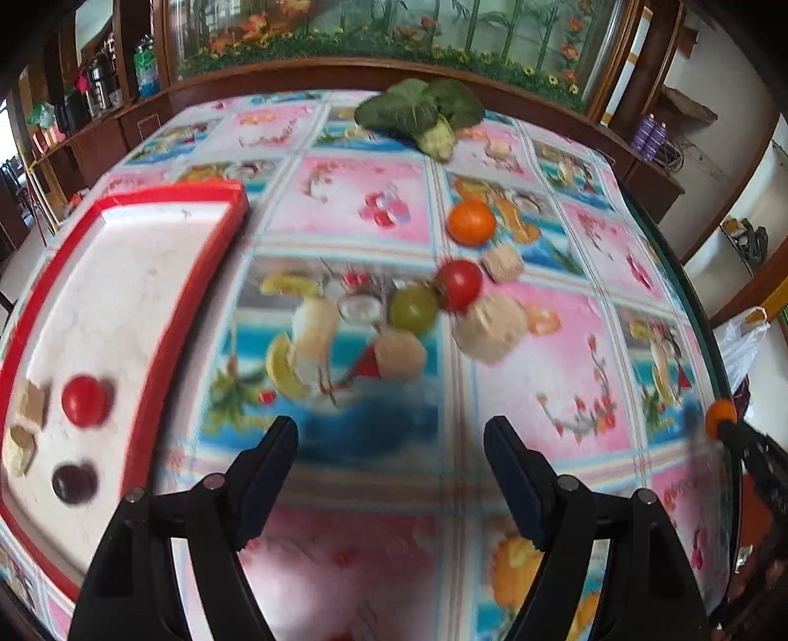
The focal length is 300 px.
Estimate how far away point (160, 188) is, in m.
0.176
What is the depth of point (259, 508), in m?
0.071
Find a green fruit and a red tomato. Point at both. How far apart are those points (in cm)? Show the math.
Green fruit: at (414, 305), depth ≈ 15.2 cm
Red tomato: at (458, 281), depth ≈ 15.7 cm
Gap in the image plane ≈ 2.8 cm
Depth gap = 15.7 − 15.2 = 0.5 cm
Total distance = √(gap in the image plane² + depth gap²) = √(2.8² + 0.5²) = 2.8 cm
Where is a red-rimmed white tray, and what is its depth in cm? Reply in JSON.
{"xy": [132, 330], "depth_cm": 14.3}
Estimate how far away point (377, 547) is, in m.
0.113
